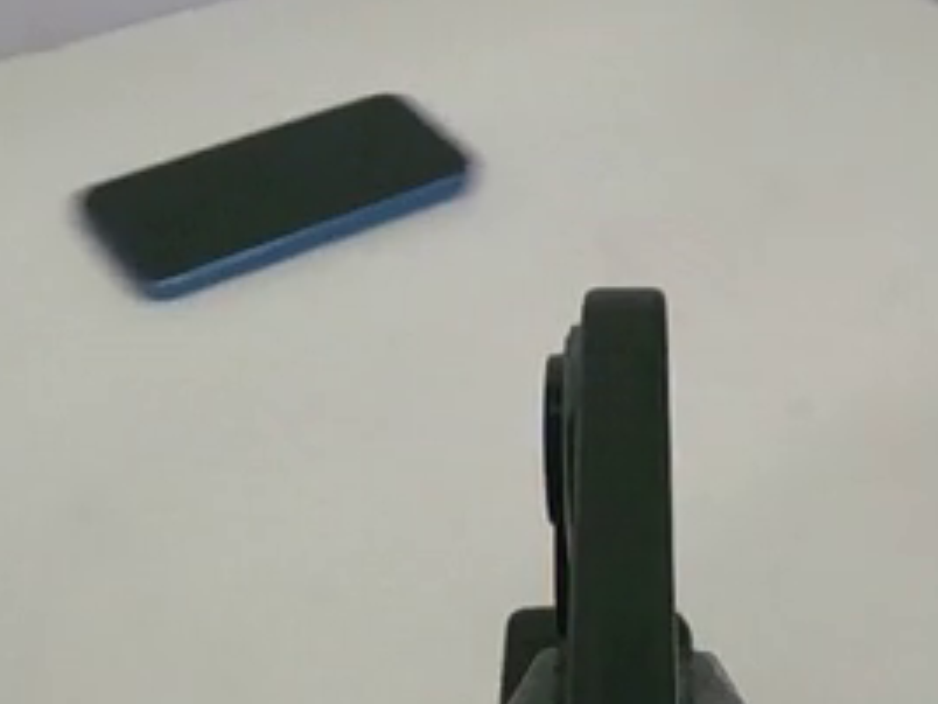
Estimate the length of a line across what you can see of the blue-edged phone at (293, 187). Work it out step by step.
Real size ≈ 14.7 cm
Opposite edges: (103, 251), (445, 137)
Apparent size = √((445 - 103)² + (251 - 137)²) = 360 px
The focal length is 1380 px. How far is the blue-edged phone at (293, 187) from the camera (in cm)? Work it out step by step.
Distance from the camera = focal length × real size / apparent size = 1380 × 14.7 / 360 = 56.4 cm
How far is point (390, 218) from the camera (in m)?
0.545
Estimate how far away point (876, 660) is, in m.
0.424
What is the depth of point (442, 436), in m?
0.469
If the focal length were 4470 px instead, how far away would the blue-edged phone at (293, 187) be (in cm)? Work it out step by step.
Distance from the camera = focal length × real size / apparent size = 4470 × 14.7 / 360 = 182.5 cm
